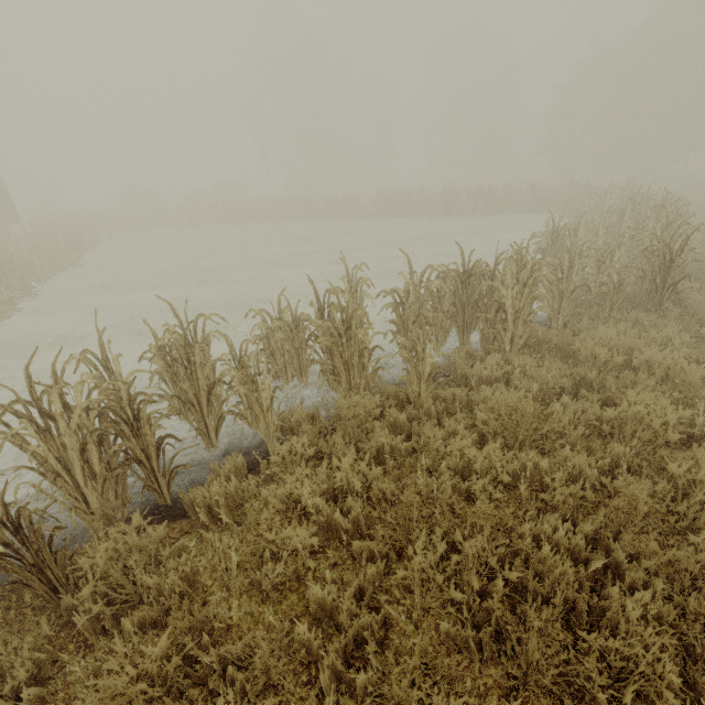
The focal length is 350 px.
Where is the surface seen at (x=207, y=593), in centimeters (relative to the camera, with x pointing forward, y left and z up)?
(308, 127, -210)

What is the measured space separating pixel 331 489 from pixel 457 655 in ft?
5.64

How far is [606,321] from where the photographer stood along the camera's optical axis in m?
6.75

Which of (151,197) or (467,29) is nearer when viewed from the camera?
(151,197)

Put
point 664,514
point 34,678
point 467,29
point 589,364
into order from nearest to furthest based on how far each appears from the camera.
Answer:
point 34,678 < point 664,514 < point 589,364 < point 467,29

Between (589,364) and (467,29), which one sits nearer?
(589,364)

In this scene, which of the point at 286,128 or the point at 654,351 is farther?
the point at 286,128

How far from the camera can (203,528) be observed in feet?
12.0

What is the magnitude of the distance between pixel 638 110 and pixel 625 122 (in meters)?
2.30

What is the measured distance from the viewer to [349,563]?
10.6 feet

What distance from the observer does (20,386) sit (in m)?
7.45

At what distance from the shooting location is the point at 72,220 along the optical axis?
23.3 m

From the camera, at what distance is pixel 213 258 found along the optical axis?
1845cm

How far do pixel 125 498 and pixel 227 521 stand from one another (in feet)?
5.02

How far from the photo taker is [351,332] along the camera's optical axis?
472cm

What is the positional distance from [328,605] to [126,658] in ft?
4.91

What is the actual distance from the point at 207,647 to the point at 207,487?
1.41 meters

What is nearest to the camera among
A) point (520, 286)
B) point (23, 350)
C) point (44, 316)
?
point (520, 286)

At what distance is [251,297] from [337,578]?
10.5 meters

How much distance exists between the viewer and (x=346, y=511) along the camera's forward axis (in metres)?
3.52

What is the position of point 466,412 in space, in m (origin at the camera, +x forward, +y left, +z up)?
(5.07, -1.64, -0.86)

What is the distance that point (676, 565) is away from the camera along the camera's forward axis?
2.67m

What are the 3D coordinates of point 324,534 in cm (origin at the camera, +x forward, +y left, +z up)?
(343, 27, -177)
